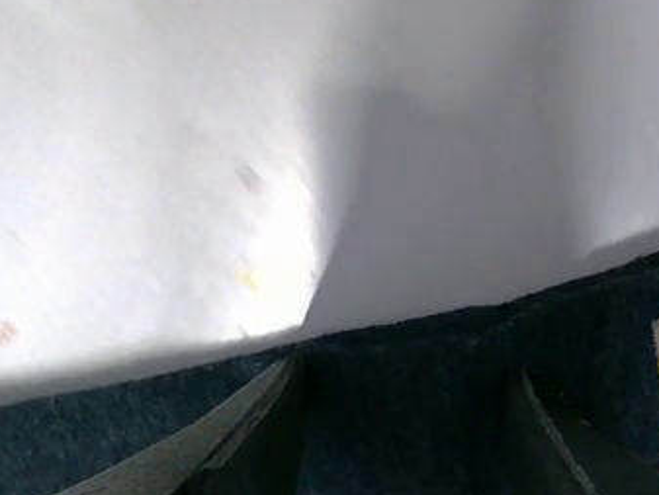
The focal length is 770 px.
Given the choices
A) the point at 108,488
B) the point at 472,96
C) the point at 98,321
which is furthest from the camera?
the point at 98,321

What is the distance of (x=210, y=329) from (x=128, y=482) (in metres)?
0.07

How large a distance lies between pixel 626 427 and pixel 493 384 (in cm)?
2.7

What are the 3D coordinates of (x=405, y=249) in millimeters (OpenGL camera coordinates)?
(15, 0, -145)

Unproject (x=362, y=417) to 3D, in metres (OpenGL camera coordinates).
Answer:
(0.007, -0.034, -0.153)

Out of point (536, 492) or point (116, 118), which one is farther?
point (116, 118)

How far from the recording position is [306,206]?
0.15 metres

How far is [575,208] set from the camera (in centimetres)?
13.6

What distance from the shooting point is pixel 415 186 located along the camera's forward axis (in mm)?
141

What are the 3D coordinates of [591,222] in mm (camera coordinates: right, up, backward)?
(48, 5, -136)

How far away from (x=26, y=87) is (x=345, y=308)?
0.235 feet

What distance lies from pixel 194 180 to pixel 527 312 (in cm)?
6.7

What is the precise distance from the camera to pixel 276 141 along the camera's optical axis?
14.4 centimetres

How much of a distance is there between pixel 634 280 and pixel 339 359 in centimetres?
5.9

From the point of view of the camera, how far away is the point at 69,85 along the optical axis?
0.15m

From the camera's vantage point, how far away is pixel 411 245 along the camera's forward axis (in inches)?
5.68

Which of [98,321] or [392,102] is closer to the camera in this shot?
[392,102]

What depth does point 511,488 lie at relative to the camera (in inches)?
5.52

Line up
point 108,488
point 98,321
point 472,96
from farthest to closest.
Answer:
point 98,321 → point 472,96 → point 108,488

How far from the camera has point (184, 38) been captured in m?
0.14

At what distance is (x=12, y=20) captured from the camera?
0.15m

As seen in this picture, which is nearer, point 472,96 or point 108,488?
point 108,488

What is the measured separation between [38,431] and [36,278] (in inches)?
1.31
